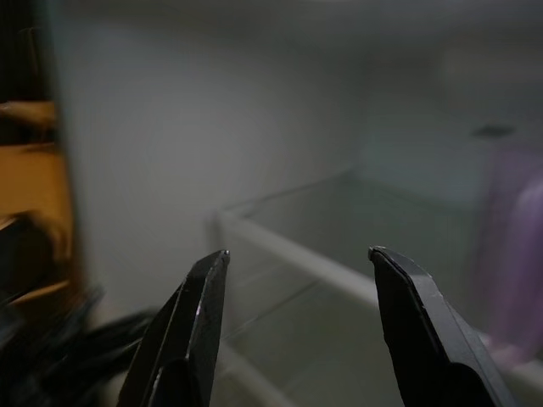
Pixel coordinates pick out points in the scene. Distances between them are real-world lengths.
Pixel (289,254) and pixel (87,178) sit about 0.174 metres from each other.
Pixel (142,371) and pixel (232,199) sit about 0.316 metres from each other.
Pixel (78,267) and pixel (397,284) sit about 0.272 metres from each other.
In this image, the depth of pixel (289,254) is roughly 0.285 metres.
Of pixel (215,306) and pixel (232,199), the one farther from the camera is pixel (232,199).
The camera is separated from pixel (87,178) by 0.272 metres.
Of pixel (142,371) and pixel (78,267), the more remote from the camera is pixel (78,267).
